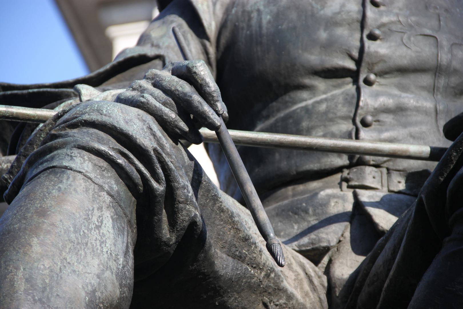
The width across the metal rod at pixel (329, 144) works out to 2.6 cm.
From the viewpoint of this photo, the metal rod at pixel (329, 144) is 171.1 cm away.
